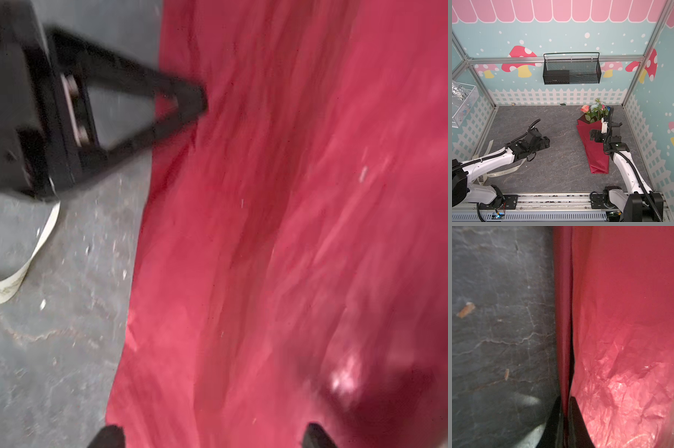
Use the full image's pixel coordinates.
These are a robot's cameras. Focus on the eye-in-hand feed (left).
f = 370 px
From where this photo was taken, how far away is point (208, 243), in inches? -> ~7.6 in
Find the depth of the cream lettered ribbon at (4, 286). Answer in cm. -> ~31.2 cm
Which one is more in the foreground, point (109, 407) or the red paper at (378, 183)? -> the red paper at (378, 183)
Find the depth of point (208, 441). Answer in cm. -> ~17.8 cm
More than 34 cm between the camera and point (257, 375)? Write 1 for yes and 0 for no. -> 0
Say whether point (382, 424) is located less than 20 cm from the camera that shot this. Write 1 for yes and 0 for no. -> 1
